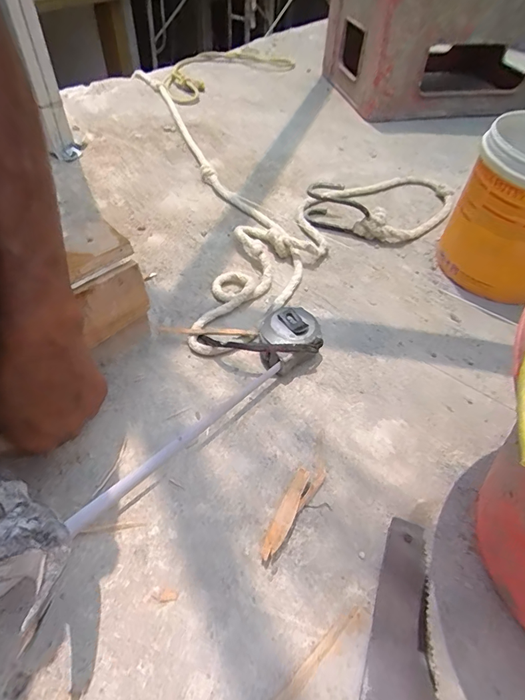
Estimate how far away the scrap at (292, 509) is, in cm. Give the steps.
Edges: (322, 467), (261, 561)
Actual span ≈ 9.0 cm
Span in pixels = √((322 - 261)² + (561 - 467)²) = 112 px
Focal length ≈ 420 px
Distance from the camera = focal length × actual span / span in pixels = 420 × 9.0 / 112 = 33.8 cm
